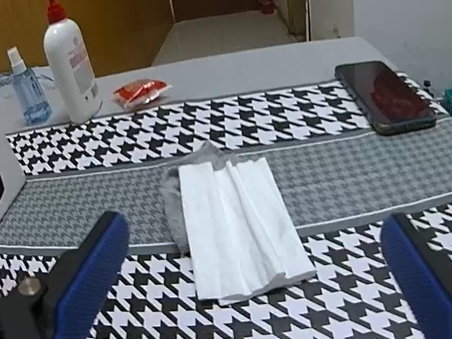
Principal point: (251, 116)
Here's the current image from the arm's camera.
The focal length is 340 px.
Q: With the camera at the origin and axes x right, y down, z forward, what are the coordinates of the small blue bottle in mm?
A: (-351, -37, 449)
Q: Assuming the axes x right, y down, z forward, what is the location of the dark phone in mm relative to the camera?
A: (157, -24, 369)
